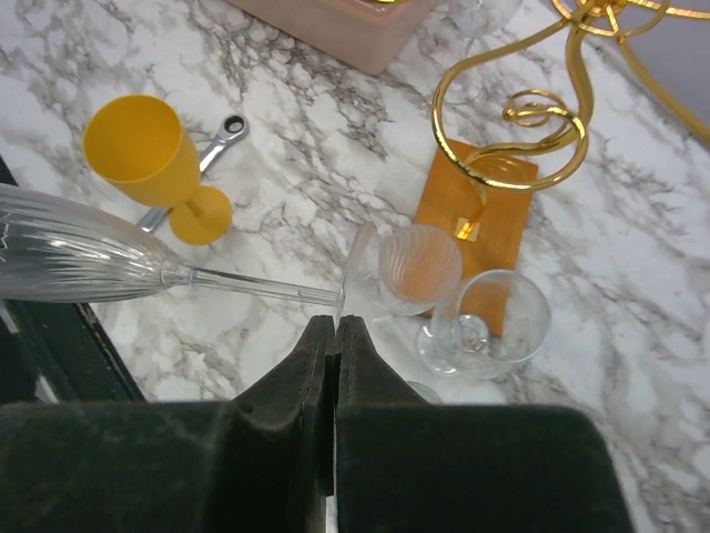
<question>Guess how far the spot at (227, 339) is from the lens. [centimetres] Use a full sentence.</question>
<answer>The distance from the camera to the spot at (227, 339) is 47.7 cm.</answer>
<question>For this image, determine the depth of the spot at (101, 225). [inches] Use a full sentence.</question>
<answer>The range from the camera to the spot at (101, 225) is 7.0 in.</answer>
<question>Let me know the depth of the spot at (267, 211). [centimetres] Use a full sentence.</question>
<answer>In this image, the depth of the spot at (267, 211) is roughly 51.7 cm.</answer>
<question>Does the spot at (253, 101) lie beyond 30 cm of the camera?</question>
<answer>Yes.</answer>
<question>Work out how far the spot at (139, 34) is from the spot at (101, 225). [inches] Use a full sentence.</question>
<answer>Taking depth into account, the spot at (139, 34) and the spot at (101, 225) are 21.5 in apart.</answer>
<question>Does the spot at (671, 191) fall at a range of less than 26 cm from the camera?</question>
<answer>No.</answer>
